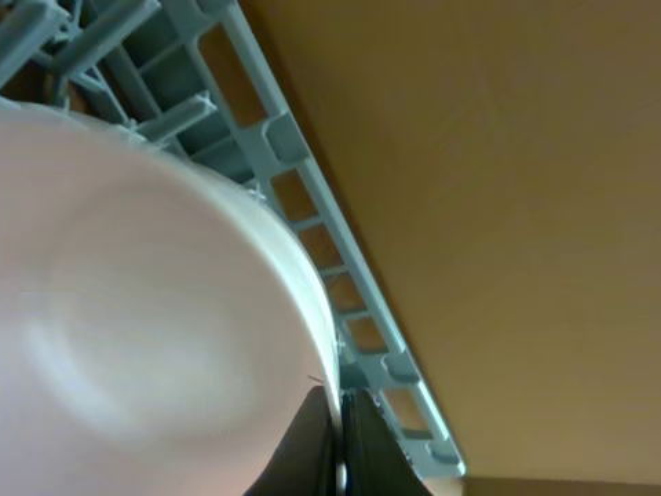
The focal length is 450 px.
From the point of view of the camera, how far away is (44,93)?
264 mm

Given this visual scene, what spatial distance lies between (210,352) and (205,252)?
31mm

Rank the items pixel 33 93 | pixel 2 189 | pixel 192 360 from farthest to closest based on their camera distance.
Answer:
pixel 33 93, pixel 192 360, pixel 2 189

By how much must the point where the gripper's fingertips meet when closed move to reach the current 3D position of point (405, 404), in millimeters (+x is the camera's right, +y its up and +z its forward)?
(61, -93, 270)

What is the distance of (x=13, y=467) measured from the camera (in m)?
0.12

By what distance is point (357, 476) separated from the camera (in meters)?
0.06

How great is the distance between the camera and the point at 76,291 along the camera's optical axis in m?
0.13

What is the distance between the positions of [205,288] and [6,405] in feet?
0.21

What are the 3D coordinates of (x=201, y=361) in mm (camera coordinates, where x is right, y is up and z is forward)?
(-38, -34, 132)

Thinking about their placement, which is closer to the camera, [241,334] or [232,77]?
[241,334]

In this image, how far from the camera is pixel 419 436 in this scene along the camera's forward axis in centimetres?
37.6

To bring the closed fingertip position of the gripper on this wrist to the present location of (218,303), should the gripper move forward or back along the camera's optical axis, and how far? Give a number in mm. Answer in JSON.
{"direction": "forward", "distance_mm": 32}

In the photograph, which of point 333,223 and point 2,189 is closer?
point 2,189

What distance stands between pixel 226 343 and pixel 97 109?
233 millimetres

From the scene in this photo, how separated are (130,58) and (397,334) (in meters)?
0.27

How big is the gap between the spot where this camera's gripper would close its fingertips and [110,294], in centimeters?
7.8

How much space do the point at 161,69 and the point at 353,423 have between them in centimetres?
29.5

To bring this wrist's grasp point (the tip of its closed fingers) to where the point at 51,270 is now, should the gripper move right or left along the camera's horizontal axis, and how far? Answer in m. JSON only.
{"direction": "left", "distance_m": 0.081}

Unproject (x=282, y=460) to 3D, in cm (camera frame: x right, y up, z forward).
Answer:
(-0.7, -3.0, 6.2)

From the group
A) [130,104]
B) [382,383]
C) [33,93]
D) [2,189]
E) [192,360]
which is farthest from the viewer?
[382,383]

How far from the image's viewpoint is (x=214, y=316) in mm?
128

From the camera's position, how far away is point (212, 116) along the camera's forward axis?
307 mm

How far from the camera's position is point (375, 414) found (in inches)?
3.10

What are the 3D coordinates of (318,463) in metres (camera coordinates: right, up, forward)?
(-0.002, -0.030, 0.063)

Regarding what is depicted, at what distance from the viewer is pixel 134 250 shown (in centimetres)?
12.6

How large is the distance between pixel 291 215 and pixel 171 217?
0.679ft
